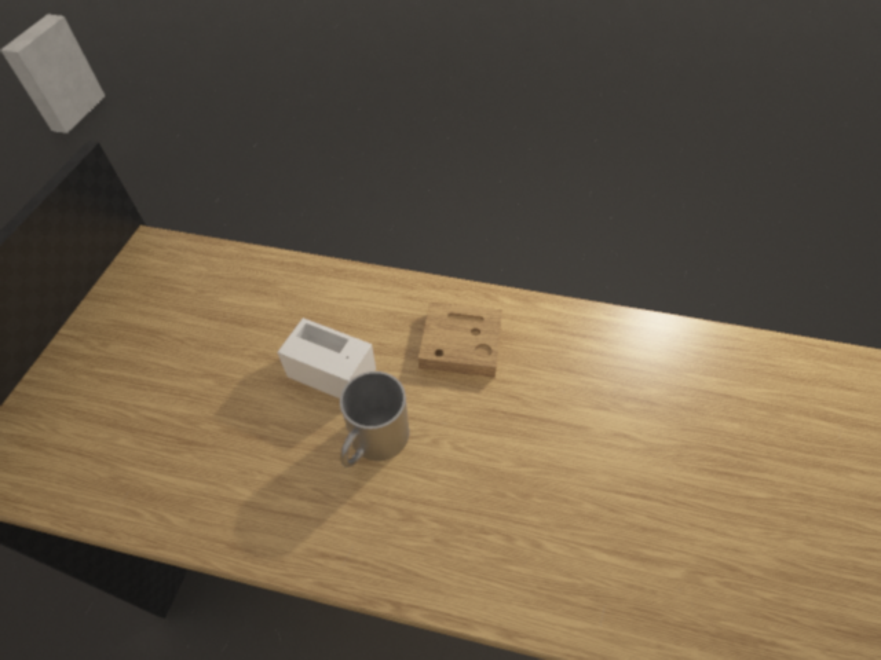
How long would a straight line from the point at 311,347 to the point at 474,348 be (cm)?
24
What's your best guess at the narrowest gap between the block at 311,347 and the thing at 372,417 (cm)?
2
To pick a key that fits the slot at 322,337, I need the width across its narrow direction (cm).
3
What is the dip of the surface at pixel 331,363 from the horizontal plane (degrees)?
1
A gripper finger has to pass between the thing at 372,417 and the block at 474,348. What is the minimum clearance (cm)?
8
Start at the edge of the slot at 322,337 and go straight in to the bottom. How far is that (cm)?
3
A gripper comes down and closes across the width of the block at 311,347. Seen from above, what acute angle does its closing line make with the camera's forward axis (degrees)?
24
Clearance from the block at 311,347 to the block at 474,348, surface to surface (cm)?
6
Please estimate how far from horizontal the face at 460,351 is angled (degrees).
0
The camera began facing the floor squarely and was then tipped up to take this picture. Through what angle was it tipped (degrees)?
36
